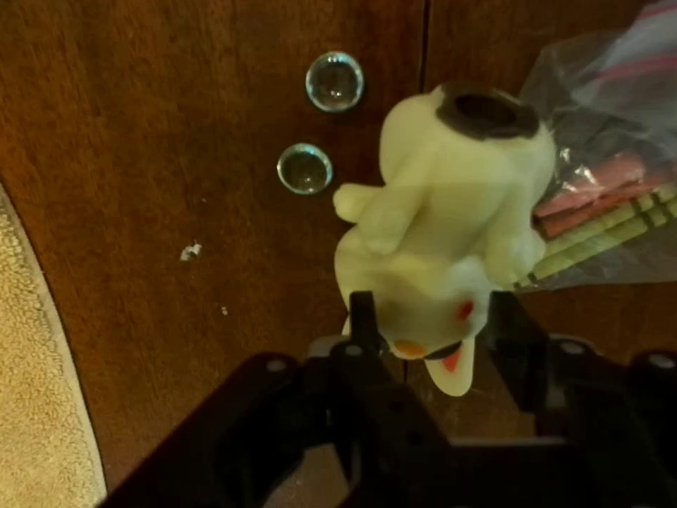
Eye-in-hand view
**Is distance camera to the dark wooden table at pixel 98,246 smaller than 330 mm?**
yes

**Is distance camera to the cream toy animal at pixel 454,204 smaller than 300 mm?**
yes

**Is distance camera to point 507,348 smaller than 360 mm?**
yes

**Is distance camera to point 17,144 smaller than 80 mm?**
no

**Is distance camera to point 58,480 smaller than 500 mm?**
yes

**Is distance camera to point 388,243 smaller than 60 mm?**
no

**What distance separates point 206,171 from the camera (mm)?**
194 mm

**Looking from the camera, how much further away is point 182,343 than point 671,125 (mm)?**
106 mm

